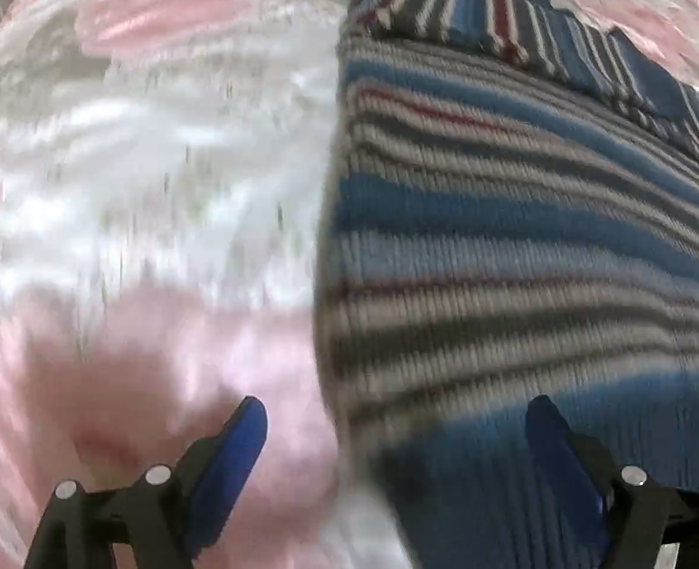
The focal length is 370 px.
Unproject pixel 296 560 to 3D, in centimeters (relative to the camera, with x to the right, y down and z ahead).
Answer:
(-2.6, 11.2, 11.8)

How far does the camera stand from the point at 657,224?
198 mm

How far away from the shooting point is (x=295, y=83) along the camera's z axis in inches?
7.87

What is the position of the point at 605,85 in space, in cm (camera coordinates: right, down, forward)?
(23.7, -20.0, 24.9)

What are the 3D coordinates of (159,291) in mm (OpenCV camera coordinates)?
(-83, 2, 144)

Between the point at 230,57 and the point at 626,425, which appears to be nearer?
the point at 626,425

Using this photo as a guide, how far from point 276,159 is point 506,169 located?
0.415ft

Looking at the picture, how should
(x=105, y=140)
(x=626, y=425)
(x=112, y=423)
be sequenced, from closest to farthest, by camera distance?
(x=112, y=423), (x=626, y=425), (x=105, y=140)

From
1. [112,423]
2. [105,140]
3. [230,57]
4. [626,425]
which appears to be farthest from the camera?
[230,57]

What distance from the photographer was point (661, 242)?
192 mm

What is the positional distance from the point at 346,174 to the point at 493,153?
0.09 m

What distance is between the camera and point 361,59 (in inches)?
8.03

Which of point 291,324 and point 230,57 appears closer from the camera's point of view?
point 291,324

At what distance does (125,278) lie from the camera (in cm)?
14.4

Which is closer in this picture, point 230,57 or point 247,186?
point 247,186

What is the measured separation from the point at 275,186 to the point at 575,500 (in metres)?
0.17

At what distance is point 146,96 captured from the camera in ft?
0.60

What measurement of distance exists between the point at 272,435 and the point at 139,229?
112mm

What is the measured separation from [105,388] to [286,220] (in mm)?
112

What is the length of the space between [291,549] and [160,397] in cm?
8.1

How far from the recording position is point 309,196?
0.17 meters

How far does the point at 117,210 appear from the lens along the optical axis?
15.4 centimetres

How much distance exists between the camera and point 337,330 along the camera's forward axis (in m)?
0.15
